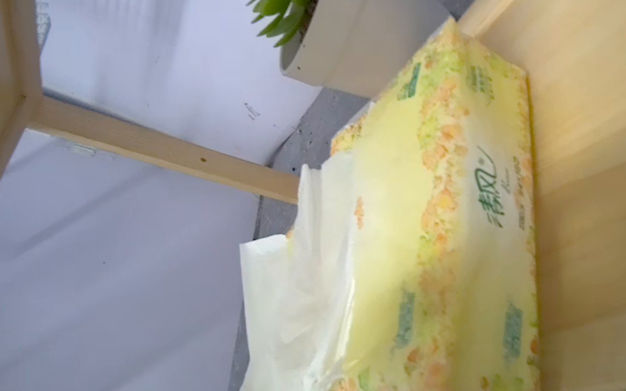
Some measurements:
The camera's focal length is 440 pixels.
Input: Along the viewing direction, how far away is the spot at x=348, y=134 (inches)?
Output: 8.0 inches
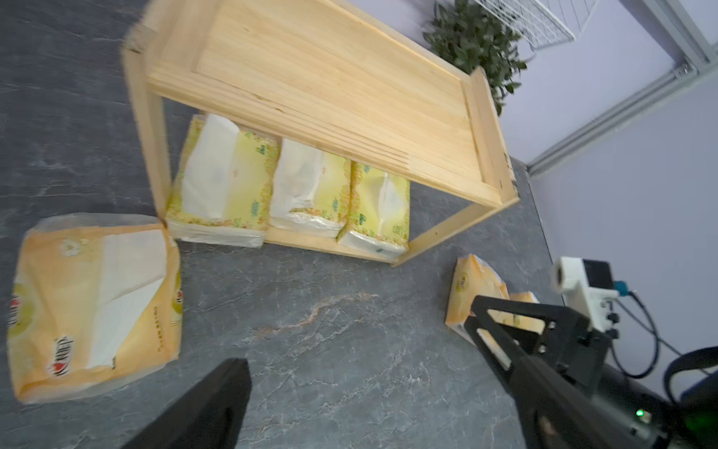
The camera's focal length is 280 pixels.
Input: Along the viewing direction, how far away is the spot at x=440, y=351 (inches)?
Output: 17.2 inches
